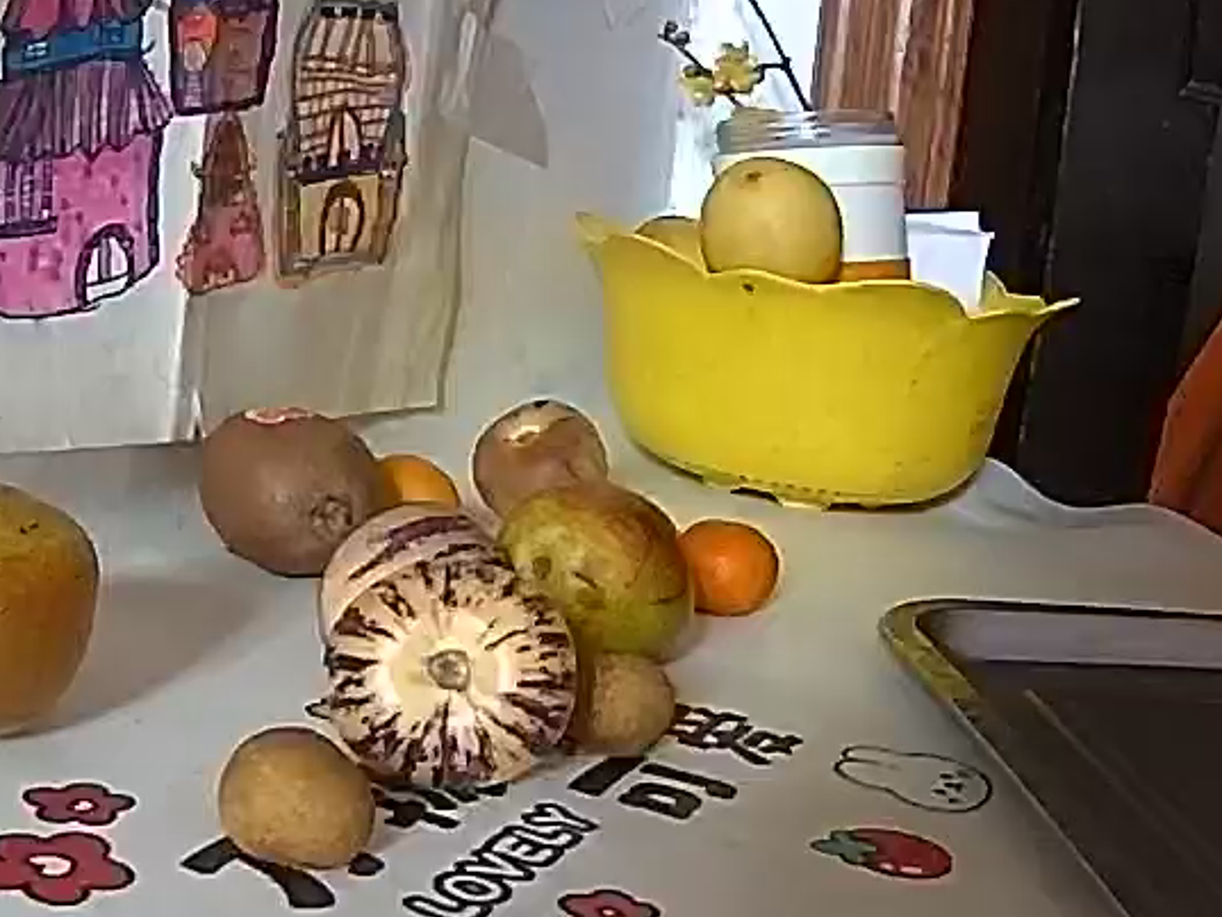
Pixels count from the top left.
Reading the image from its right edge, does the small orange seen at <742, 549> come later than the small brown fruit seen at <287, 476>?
No.
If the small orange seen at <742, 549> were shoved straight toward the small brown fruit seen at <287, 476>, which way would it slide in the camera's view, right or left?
Left.
